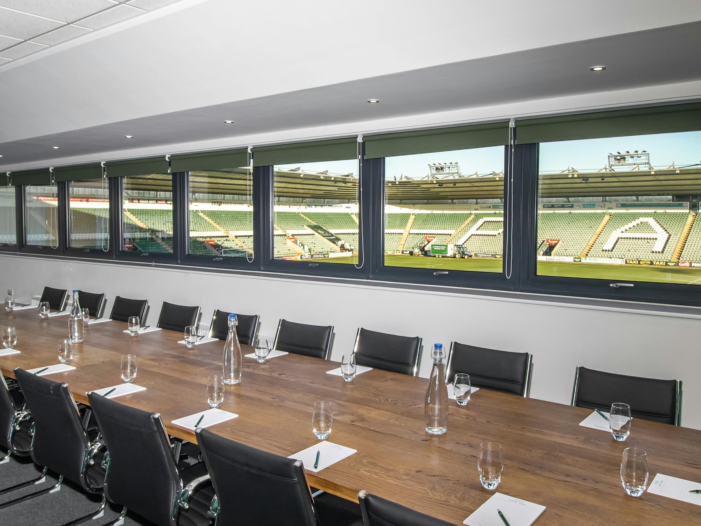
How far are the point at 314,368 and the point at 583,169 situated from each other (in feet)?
8.00

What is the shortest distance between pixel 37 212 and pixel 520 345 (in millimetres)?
8370

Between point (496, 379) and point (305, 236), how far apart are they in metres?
3.22

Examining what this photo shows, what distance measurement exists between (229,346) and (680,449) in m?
2.14

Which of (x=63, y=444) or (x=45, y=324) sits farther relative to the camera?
(x=45, y=324)

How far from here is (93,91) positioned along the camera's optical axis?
16.2ft

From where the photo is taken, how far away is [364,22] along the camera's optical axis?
3.11 metres

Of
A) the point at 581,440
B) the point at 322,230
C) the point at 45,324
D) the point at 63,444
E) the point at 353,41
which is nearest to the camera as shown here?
the point at 581,440

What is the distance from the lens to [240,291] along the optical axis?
19.9 ft

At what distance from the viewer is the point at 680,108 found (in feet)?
11.1

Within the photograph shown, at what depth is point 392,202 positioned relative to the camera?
5149 mm

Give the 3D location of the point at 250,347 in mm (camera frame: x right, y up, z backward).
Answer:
(-735, -626, -4159)

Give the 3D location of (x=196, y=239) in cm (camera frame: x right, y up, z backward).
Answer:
(-189, 28, -693)

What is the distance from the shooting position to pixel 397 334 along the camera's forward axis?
169 inches

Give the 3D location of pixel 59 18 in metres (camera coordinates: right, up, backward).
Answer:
(-1.98, 1.67, -3.88)

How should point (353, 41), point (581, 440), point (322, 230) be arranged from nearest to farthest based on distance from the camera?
point (581, 440)
point (353, 41)
point (322, 230)

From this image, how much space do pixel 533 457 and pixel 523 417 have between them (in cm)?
46

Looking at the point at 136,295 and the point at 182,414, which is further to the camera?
the point at 136,295

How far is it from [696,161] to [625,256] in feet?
2.54

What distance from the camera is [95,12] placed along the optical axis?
3766 mm

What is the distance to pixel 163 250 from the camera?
733cm

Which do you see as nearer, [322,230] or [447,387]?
[447,387]

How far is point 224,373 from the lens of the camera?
3.03 meters
